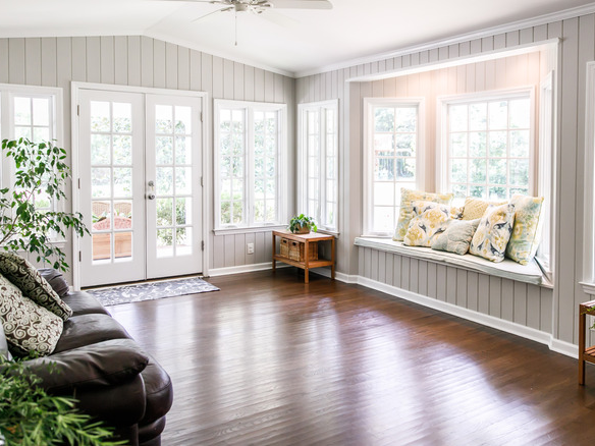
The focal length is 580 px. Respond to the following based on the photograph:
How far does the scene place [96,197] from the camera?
239 inches

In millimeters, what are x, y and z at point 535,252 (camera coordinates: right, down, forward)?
(2014, 246, 4775)

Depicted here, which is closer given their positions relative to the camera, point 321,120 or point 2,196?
point 2,196

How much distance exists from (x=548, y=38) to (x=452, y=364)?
2.39 meters

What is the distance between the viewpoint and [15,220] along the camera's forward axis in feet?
17.7

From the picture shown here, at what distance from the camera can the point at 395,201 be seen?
6.18m

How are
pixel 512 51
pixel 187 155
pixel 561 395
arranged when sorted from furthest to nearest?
pixel 187 155
pixel 512 51
pixel 561 395

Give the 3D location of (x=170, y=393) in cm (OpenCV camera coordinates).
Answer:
(-53, 72, 248)

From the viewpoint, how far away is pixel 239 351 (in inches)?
163

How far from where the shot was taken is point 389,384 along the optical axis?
347cm

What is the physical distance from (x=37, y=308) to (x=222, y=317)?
2270mm

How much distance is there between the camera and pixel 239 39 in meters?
6.07

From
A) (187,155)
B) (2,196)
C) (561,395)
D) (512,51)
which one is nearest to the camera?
(561,395)

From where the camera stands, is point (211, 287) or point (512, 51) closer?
point (512, 51)

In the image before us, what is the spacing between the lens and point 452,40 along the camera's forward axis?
491 cm

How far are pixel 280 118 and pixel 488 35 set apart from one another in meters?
3.16

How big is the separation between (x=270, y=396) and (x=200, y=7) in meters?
3.49

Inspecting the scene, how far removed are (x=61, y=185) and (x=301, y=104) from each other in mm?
2904

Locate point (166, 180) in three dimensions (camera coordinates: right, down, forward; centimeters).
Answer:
(-143, -46, 644)

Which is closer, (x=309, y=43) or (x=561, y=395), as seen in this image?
(x=561, y=395)

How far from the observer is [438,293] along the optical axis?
17.2 ft

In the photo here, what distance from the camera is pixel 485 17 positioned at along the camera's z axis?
4314 mm

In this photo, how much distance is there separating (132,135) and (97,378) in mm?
4429
